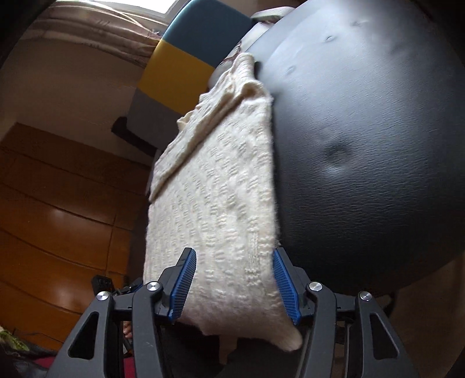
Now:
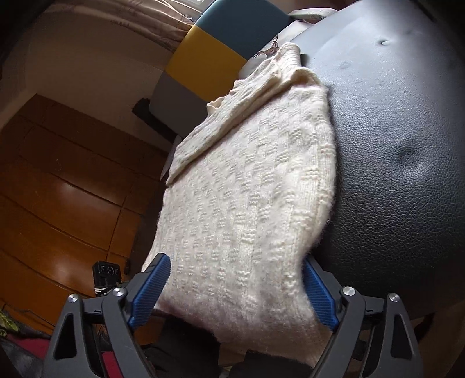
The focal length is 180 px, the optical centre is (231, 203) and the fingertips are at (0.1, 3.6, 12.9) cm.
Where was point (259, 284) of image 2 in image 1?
[223, 279]
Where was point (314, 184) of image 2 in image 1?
[255, 192]
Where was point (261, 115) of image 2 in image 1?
[219, 130]
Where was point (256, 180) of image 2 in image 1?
[214, 192]
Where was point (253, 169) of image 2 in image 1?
[212, 183]
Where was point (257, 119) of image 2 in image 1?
[216, 134]
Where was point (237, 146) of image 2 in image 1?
[201, 162]
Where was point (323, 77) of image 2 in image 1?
[270, 85]
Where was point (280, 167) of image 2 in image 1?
[231, 180]
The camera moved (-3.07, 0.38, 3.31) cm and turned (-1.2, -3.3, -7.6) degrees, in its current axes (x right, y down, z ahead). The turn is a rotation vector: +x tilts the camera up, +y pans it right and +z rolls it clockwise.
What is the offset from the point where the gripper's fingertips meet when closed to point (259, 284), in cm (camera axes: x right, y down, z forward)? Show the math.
Same point in image 1: (223, 279)
Lens distortion: too large to triangulate
Estimated depth ≈ 11.2 cm
Right of the camera ≈ 1.9 cm
Down from the camera ≈ 5.5 cm
From the fingertips = (right, down, depth) - fingertips = (1.9, 5.5, 11.2) - (0.1, 3.6, 12.9) = (1.8, 1.9, -1.7) cm
Between the fingers? maybe
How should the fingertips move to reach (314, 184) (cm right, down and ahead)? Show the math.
Same point in image 1: (255, 192)
Lens distortion: too large to triangulate
Estimated depth ≈ 11.4 cm
Right of the camera ≈ 5.7 cm
Down from the camera ≈ -1.3 cm
From the fingertips = (right, down, depth) - fingertips = (5.7, -1.3, 11.4) - (0.1, 3.6, 12.9) = (5.6, -4.9, -1.5) cm
Between the fingers? no
